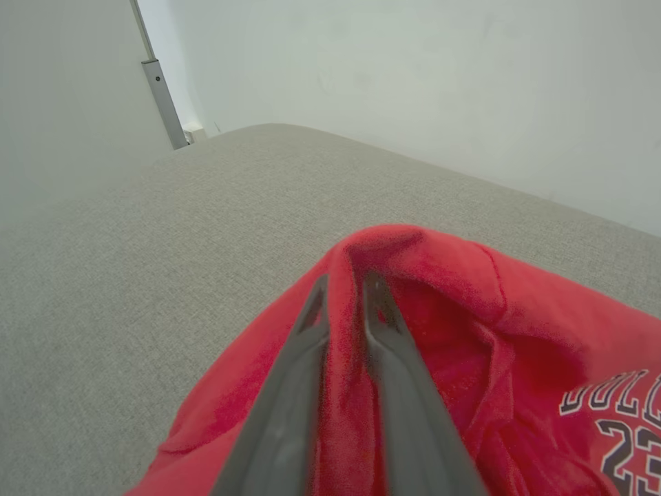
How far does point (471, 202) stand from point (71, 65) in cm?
98.9

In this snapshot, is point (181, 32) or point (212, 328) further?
point (181, 32)

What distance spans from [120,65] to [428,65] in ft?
2.67

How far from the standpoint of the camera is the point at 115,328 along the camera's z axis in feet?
0.82

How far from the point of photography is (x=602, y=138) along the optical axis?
15.61 inches

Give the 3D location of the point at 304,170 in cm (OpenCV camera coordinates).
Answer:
(-2.9, -9.1, 41.3)

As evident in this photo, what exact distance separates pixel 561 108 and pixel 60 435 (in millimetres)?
578

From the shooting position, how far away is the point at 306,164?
0.43m

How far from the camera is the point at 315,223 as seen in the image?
1.001 ft

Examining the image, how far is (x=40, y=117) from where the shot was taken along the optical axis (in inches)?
32.74

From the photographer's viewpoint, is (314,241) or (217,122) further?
(217,122)

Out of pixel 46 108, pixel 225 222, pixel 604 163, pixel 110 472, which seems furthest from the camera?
pixel 46 108

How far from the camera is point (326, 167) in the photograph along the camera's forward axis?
41.2 centimetres

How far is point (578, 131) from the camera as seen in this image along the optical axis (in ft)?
1.36

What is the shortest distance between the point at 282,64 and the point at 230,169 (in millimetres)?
395

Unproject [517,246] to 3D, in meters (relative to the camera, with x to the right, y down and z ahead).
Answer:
(0.146, -0.001, 0.250)

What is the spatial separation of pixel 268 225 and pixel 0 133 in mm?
775

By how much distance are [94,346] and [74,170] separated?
87.0 centimetres

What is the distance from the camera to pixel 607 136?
1.289 ft

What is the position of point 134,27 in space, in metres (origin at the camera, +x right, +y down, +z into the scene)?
(-0.494, -0.559, 0.927)

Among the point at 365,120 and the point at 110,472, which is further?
the point at 365,120

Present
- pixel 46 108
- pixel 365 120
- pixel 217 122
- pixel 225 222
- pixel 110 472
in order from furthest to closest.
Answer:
pixel 217 122 > pixel 46 108 > pixel 365 120 > pixel 225 222 > pixel 110 472

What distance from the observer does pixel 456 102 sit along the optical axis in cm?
51.0
